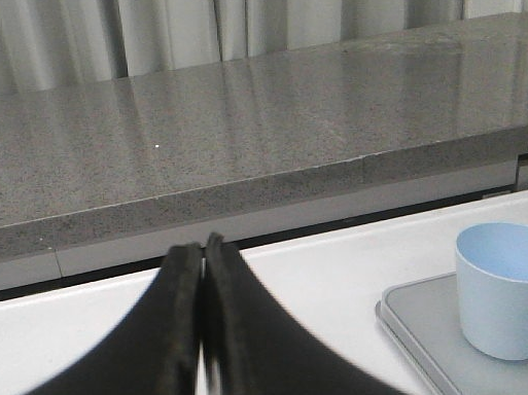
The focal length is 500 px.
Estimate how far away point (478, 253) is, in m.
0.407
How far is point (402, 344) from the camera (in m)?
0.429
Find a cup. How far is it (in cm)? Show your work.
Location: (492, 249)
Opposite edges: (493, 222), (493, 356)
Span in pixels = 356 - 222 = 134 px
Real span ≈ 10.0 cm
Distance from the camera = focal length × real span / span in pixels = 500 × 10.0 / 134 = 37.3 cm
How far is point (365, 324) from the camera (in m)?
0.485
